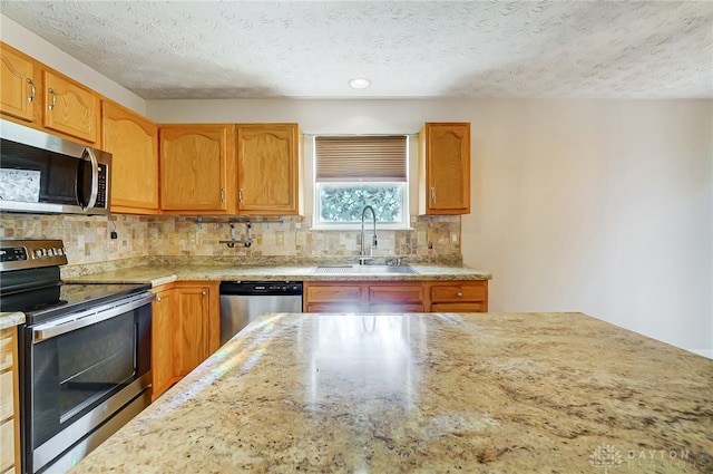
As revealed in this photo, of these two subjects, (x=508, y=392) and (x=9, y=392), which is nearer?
(x=508, y=392)

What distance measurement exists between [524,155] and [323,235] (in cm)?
205

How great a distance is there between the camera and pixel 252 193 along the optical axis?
2707mm

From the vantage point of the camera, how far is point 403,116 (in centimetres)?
305

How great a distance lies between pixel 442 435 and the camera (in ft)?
1.63

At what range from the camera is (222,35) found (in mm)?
2006

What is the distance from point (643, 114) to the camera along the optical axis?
3037 millimetres

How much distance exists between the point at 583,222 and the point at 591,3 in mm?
1923

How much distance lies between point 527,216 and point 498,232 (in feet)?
1.01

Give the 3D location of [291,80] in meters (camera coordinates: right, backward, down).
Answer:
(-0.53, -2.63, -1.28)

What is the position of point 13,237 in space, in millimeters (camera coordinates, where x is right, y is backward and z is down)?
(-1944, -1826, 0)

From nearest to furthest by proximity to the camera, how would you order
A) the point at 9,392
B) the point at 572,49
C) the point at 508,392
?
1. the point at 508,392
2. the point at 9,392
3. the point at 572,49

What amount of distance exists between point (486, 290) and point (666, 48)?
6.77 feet

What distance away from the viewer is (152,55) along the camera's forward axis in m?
2.24

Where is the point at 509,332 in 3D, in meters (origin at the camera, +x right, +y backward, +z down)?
(0.48, -1.01, 0.30)

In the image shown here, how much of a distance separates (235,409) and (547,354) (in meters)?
0.76

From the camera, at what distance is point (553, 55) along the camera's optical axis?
2268 mm

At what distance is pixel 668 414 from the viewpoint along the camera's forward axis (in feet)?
1.82

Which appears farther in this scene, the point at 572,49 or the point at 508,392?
the point at 572,49

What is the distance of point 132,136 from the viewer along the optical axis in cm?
237

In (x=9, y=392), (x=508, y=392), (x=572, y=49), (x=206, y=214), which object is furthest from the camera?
(x=206, y=214)

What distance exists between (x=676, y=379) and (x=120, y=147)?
117 inches

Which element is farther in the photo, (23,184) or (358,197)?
(358,197)
